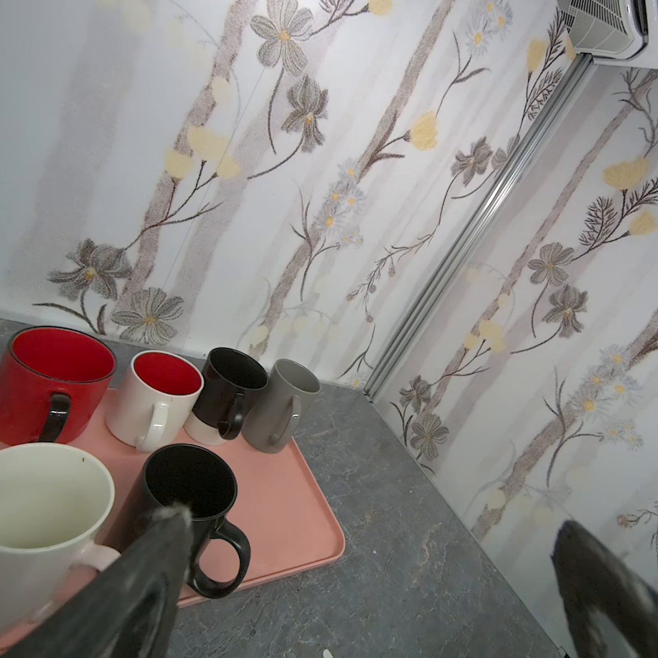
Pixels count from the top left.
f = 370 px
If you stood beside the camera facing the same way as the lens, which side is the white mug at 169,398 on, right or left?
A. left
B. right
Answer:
A
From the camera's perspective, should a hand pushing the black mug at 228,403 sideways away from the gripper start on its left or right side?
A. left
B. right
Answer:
B
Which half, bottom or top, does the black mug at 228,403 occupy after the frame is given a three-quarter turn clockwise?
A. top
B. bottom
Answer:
B
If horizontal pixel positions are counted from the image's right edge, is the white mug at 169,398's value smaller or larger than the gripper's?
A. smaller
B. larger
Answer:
B
